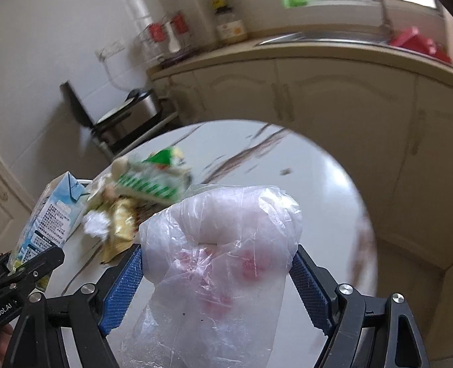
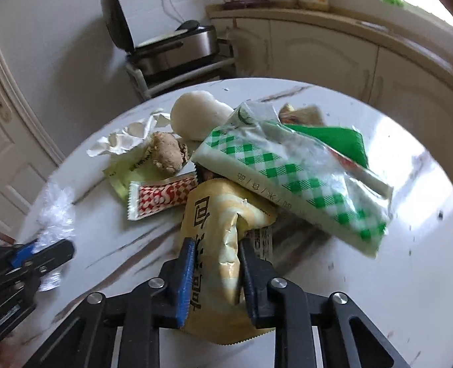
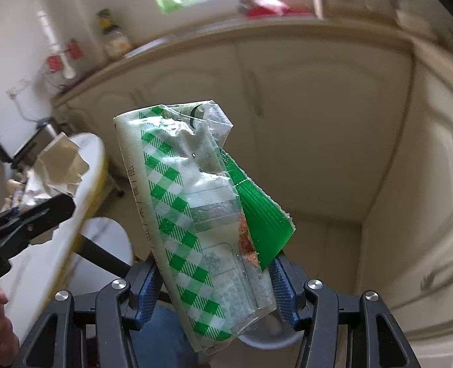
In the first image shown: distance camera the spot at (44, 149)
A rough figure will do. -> ~80 centimeters
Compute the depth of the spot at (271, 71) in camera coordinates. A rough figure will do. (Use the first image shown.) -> ~57 centimeters
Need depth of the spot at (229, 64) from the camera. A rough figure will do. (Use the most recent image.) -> ~46 centimeters
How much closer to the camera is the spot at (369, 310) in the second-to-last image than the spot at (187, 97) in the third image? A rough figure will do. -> 50 centimeters
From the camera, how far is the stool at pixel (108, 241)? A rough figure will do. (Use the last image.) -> ~48 centimeters
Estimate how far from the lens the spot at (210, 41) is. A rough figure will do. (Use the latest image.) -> ~42 centimeters
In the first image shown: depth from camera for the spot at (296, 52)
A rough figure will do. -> ~46 centimeters
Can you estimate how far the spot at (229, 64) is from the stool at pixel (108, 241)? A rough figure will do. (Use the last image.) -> ~57 centimeters
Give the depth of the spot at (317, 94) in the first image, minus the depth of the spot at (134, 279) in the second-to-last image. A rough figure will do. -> 39 centimeters
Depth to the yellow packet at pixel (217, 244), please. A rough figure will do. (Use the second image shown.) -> ~9 centimeters
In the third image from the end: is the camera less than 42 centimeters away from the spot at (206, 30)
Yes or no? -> No
